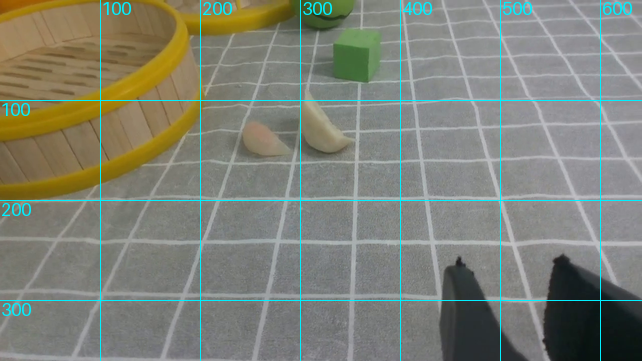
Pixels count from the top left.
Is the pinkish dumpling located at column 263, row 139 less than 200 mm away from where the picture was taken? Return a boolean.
False
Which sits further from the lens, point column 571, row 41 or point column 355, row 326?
Point column 571, row 41
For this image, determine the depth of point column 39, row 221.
319 mm
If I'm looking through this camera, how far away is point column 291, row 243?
291 mm
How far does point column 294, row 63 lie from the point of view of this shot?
471 mm
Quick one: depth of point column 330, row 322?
247 mm
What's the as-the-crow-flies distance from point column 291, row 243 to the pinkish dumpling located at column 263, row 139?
99 mm
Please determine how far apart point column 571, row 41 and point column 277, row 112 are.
315 mm
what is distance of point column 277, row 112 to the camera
405 mm
